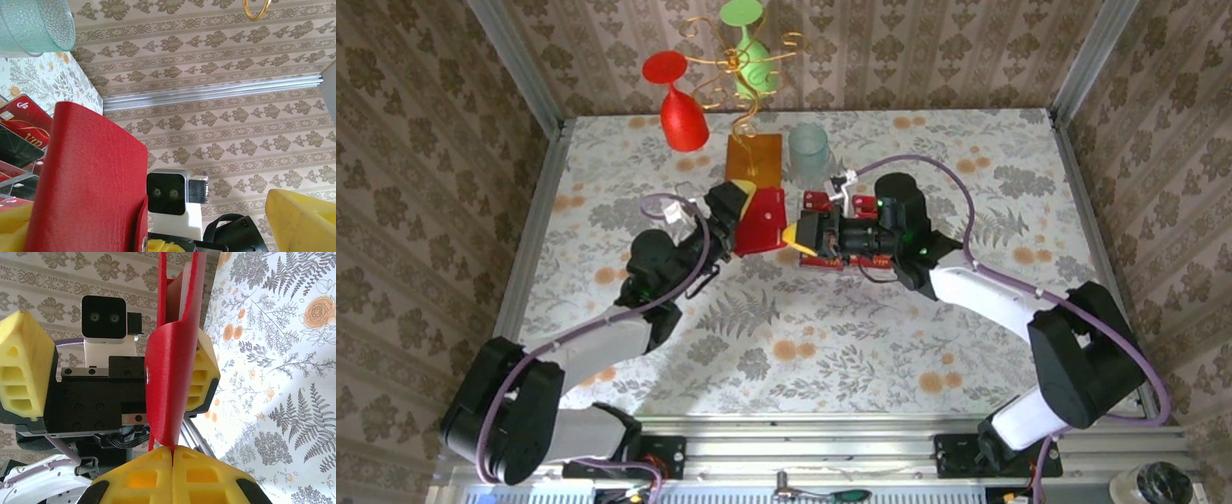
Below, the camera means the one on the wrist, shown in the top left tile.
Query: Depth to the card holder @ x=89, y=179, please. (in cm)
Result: Around 7.0 centimeters.
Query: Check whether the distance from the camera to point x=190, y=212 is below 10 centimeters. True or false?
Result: false
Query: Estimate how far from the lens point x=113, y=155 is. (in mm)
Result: Point x=113, y=155 sits about 84 millimeters away.
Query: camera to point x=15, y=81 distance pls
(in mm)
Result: I'd estimate 349 millimeters.
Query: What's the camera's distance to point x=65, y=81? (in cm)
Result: The camera is 53.1 centimeters from point x=65, y=81.
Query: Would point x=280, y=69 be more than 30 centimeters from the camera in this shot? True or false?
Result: true
